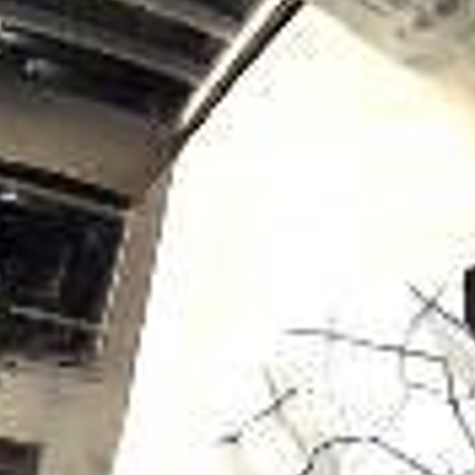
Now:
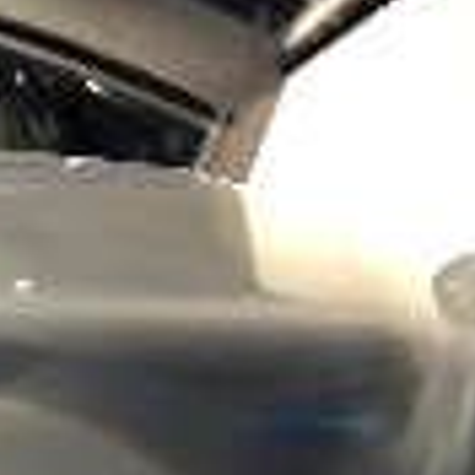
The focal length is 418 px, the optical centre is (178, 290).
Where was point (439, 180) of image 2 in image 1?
[287, 196]
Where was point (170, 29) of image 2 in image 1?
[72, 131]
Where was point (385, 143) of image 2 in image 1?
[249, 183]
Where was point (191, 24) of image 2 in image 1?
[91, 124]
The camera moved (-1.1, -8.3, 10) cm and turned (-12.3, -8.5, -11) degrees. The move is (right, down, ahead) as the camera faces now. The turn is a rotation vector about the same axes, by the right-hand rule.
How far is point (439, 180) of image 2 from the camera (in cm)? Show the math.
In image 1: (287, 196)
Lens distortion: too large to triangulate
Estimated depth ≈ 35.7 cm
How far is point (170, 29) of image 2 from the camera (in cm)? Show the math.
In image 1: (72, 131)
Lens distortion: too large to triangulate
Estimated depth ≈ 227.7 cm
